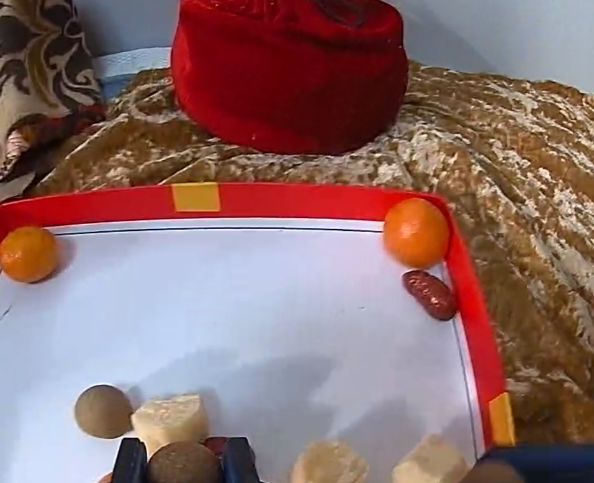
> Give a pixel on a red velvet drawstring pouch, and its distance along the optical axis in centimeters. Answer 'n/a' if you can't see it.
column 286, row 62, 25.1cm
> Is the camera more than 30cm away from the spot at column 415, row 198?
No.
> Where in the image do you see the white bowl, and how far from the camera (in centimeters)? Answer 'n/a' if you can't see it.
n/a
